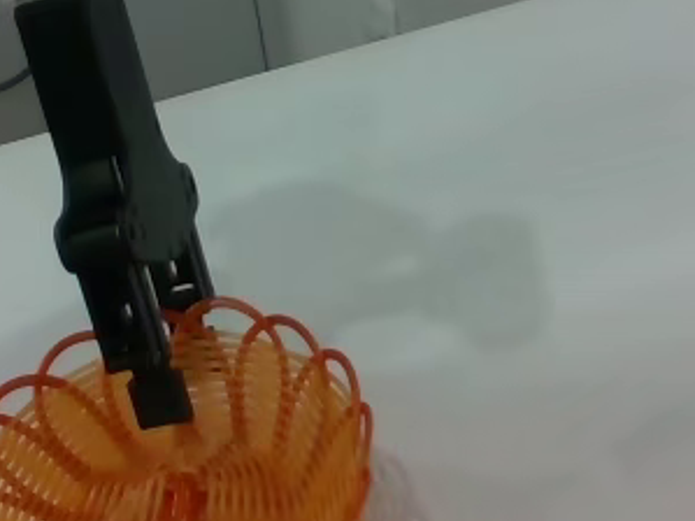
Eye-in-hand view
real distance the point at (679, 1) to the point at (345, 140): 24.9 centimetres.
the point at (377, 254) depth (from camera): 64.0 centimetres.
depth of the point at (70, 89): 41.7 centimetres.
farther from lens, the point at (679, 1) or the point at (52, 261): The point at (679, 1).
